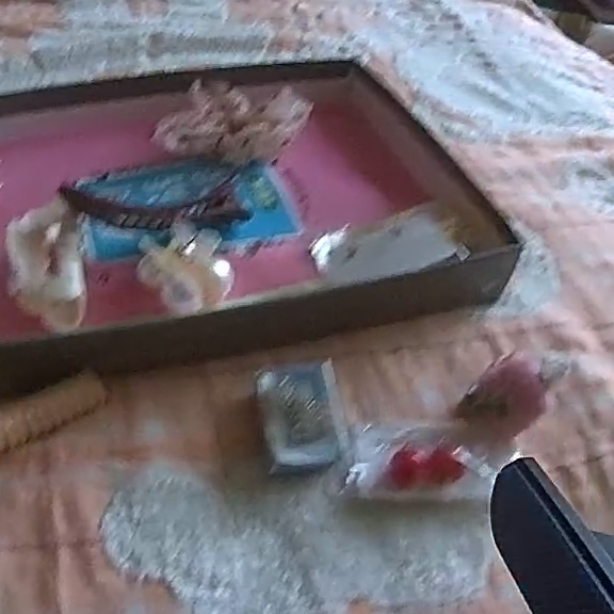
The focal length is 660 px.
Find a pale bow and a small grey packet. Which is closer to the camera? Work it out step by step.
Pale bow: at (228, 116), depth ≈ 42.8 cm
Small grey packet: at (300, 415), depth ≈ 27.2 cm
Depths: 27.2 < 42.8
Closer to the camera: small grey packet
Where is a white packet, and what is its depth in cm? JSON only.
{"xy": [388, 244], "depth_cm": 33.4}
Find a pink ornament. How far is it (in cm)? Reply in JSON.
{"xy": [505, 394], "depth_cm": 27.0}
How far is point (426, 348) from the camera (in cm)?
32.1
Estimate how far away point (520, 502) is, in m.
0.098
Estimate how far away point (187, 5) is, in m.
0.641
